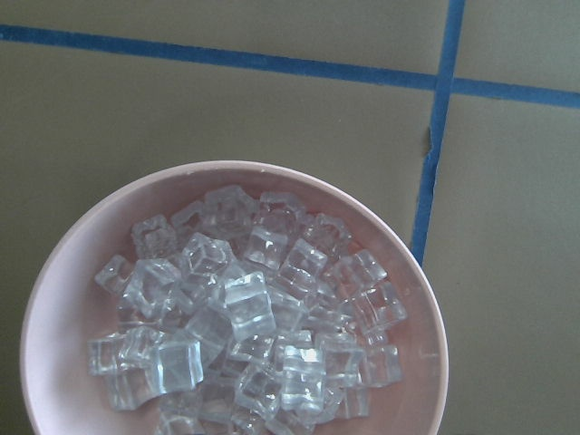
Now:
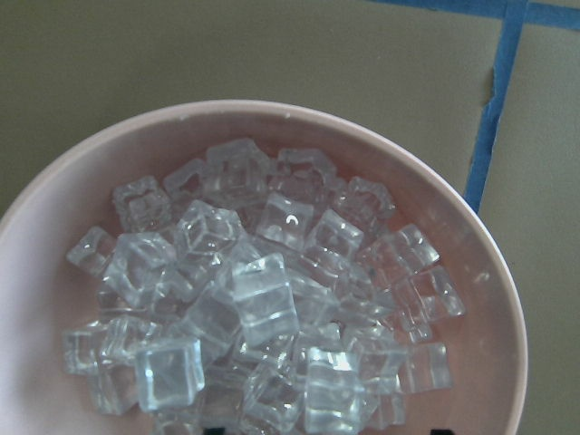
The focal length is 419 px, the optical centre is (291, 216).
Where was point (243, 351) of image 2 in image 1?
[234, 354]
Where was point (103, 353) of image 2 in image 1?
[122, 356]
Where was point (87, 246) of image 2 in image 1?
[111, 269]
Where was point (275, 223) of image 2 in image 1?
[258, 249]
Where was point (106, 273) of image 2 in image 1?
[125, 291]
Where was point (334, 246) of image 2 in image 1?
[306, 268]
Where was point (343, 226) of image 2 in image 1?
[312, 251]
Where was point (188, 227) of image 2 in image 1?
[191, 254]
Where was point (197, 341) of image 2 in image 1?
[197, 342]
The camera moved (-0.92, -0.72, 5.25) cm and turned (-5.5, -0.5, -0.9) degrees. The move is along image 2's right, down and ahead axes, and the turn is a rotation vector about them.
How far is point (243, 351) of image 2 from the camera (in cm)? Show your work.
Match in image 1: (234, 354)
Lens distortion: small
With the camera's turn undone = (234, 354) rotated by (5.5, 0.5, 0.9) degrees = (237, 310)
Shift in y = 310 - 351 = -41 px
Pixels from centre = 310 - 216 = 94 px
Depth = (focal length * move down - pixels from centre * move ahead) / shift = (419 * (-0.72) - 94 * 5.25) / (-41) = (-301.68 - 493.5) / (-41) = -795.18 / (-41) = 19.4 cm
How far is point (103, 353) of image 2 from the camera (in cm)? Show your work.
Match in image 1: (122, 356)
Lens distortion: small
With the camera's turn undone = (122, 356) rotated by (5.5, 0.5, 0.9) degrees = (129, 310)
Shift in y = 310 - 353 = -43 px
Pixels from centre = 310 - 216 = 94 px
Depth = (focal length * move down - pixels from centre * move ahead) / shift = (419 * (-0.72) - 94 * 5.25) / (-43) = (-301.68 - 493.5) / (-43) = -795.18 / (-43) = 18.5 cm
